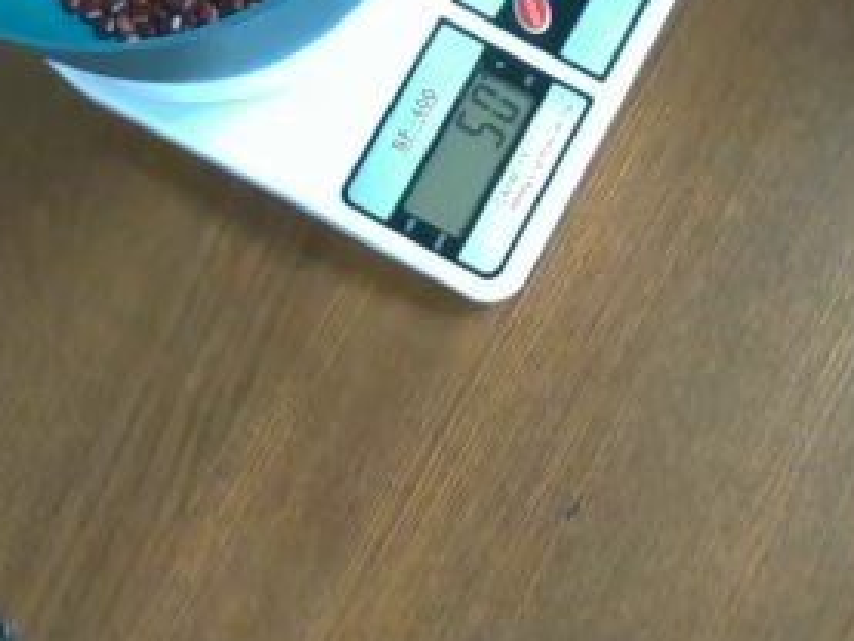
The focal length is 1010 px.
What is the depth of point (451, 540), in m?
0.314
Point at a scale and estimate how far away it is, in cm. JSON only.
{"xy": [420, 130], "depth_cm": 31.5}
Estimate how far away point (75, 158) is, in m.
0.341
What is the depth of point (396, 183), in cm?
31.3
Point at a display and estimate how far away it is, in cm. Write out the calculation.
Location: (488, 118)
Endpoints: (431, 222), (508, 85)
Span in pixels = √((508 − 431)² + (222 − 85)²) = 157 px
True span ≈ 5.0 cm
Distance = focal length × true span / span in pixels = 1010 × 5.0 / 157 = 32.2 cm
